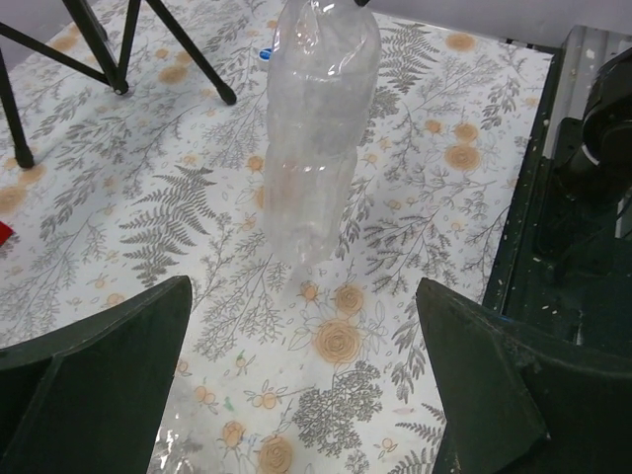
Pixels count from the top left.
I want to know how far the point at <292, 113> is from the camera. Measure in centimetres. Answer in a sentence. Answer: The estimated depth of the point at <292, 113> from the camera is 21.7 cm.
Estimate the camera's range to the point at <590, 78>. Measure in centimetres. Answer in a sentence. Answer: The depth of the point at <590, 78> is 50.3 cm.
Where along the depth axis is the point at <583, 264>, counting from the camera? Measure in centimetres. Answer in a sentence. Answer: From where the picture was taken, the point at <583, 264> is about 37.4 cm away.
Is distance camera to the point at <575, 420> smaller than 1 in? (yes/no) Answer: No.
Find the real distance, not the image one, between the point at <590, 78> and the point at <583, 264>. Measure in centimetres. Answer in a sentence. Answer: A straight line from the point at <590, 78> to the point at <583, 264> would be 28.8 cm long.
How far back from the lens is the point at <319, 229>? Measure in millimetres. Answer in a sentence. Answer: Along the camera's viewing axis, the point at <319, 229> is 279 mm out.
